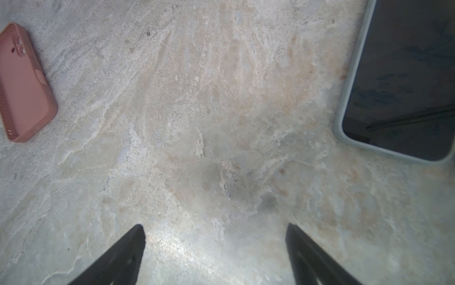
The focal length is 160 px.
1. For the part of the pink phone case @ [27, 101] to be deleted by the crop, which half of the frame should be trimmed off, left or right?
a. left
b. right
a
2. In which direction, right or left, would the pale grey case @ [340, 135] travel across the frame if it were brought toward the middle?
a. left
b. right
a
